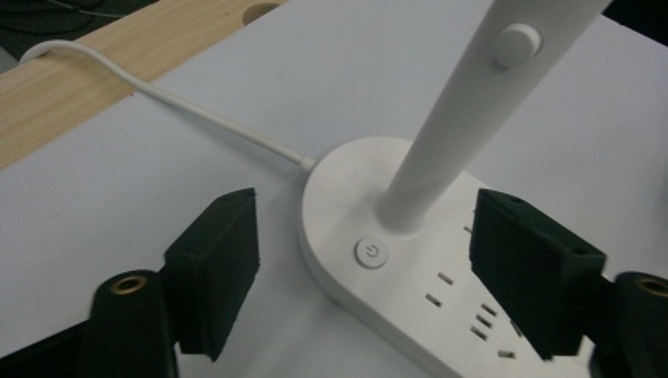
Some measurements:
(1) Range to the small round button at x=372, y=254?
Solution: 0.16 m
